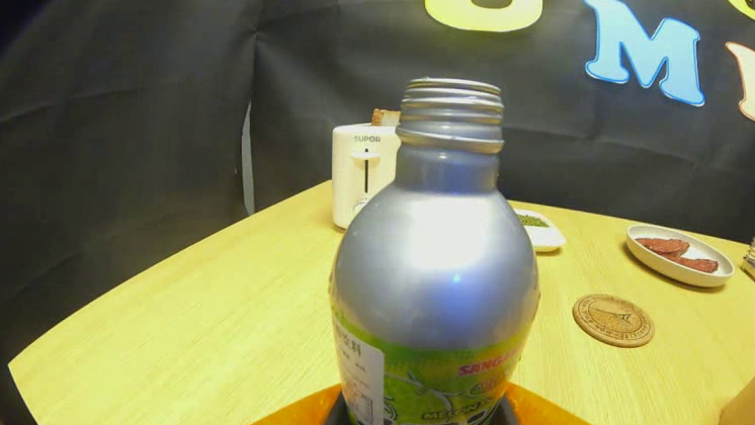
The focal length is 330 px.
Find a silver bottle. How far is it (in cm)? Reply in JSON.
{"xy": [432, 284], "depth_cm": 7.6}
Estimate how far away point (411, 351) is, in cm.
8.0
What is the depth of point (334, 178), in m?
0.405
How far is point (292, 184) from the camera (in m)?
0.787
